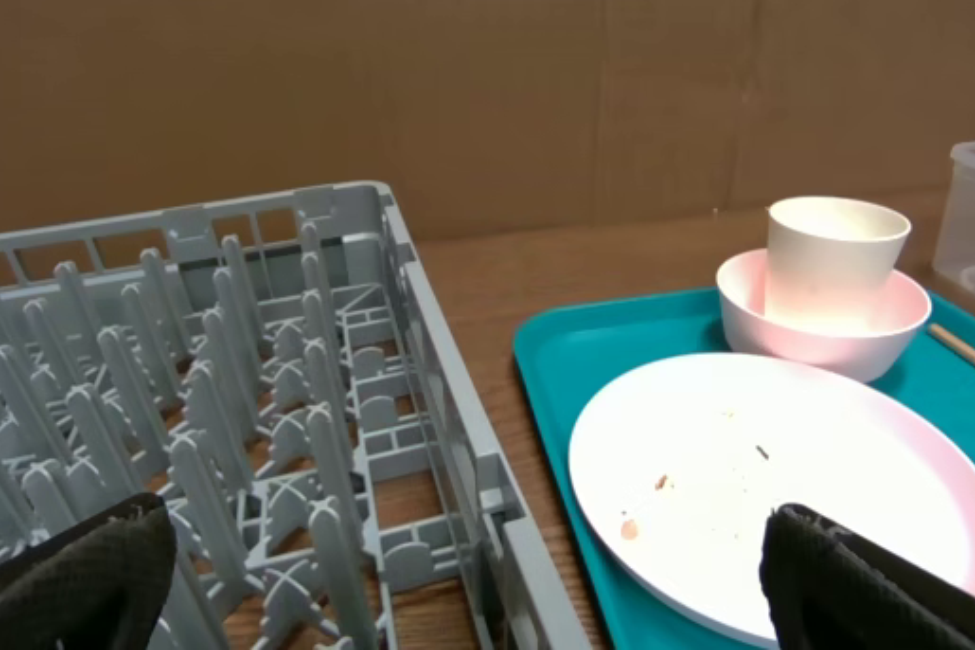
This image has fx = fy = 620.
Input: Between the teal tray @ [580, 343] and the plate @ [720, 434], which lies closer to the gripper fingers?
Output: the plate
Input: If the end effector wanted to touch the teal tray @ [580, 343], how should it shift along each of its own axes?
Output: 7.6 cm to the right, 13.9 cm down, 30.8 cm forward
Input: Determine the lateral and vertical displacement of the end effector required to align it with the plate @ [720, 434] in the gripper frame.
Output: 13.6 cm to the right, 13.6 cm down
